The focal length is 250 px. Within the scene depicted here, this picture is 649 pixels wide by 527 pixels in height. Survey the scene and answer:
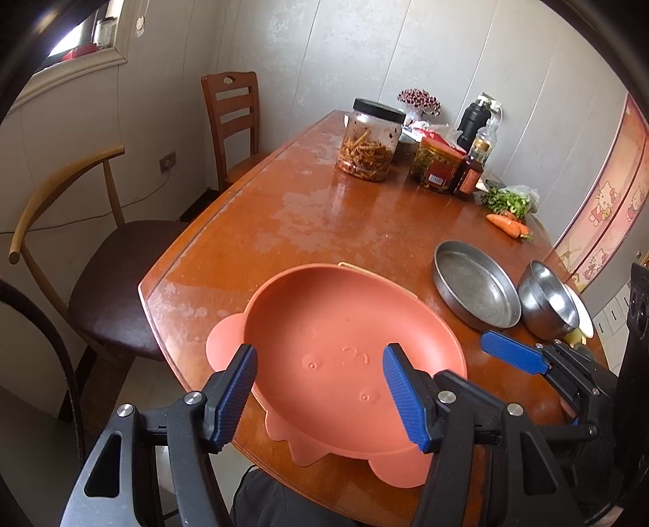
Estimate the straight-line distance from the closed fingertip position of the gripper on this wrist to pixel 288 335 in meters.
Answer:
0.05

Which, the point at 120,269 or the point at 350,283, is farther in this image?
the point at 120,269

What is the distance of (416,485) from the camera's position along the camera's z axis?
0.09 metres

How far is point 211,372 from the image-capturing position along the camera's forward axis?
0.15 metres

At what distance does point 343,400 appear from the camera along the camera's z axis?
0.15m

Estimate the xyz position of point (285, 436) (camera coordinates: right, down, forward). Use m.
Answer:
(-0.018, 0.076, 0.105)

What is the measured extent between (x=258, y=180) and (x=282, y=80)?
1.02 m

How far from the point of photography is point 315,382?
15.3 cm

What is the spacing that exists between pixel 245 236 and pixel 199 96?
3.967ft

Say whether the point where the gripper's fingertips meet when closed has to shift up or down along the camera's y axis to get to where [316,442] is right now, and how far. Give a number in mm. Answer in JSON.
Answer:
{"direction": "down", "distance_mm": 44}

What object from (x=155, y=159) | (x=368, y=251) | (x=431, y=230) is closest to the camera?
(x=368, y=251)

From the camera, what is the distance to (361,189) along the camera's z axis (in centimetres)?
38.2

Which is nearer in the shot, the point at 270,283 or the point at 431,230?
the point at 270,283

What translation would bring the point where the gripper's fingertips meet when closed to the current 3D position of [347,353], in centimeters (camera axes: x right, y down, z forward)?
(1.9, 1.5, 4.1)

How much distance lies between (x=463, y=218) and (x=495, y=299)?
211 millimetres

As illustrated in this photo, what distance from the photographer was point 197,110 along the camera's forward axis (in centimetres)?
91.7

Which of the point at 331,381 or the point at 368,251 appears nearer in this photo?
the point at 331,381

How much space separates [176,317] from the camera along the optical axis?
17.2 cm

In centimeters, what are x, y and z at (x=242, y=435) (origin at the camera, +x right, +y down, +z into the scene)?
(-4.9, 9.5, 12.9)

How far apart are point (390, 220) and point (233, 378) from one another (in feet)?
1.00

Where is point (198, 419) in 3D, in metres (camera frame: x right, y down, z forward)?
(-0.041, 0.045, 0.066)

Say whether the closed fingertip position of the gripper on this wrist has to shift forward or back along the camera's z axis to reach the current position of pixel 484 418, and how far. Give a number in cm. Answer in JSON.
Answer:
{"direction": "back", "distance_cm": 6.7}

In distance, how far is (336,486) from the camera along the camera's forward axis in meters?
0.12

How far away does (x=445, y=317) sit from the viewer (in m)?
0.23

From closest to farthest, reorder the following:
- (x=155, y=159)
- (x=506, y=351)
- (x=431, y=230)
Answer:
(x=506, y=351), (x=431, y=230), (x=155, y=159)

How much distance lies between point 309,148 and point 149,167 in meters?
0.80

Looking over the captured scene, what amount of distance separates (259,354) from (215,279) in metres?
0.09
